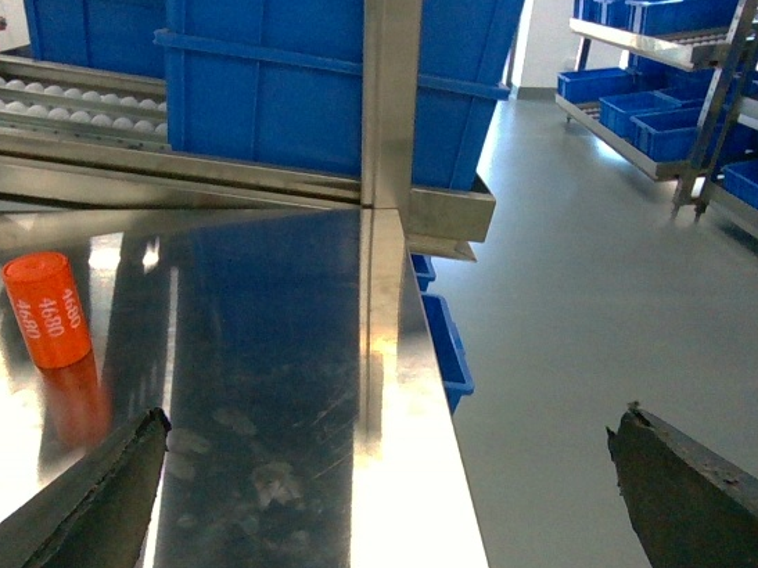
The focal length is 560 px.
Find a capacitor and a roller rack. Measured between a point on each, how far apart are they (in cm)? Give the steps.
Capacitor: at (49, 309), depth ≈ 42.1 cm
Roller rack: at (51, 100), depth ≈ 102.9 cm
Difference in the image plane ≈ 49.1 cm
Depth difference = 102.9 - 42.1 = 60.8 cm
Distance = sqrt(difference in the image plane^2 + depth difference^2) = sqrt(49.1^2 + 60.8^2) = 78.2 cm
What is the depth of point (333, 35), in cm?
72.4
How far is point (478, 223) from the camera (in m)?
0.816
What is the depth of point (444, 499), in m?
0.340
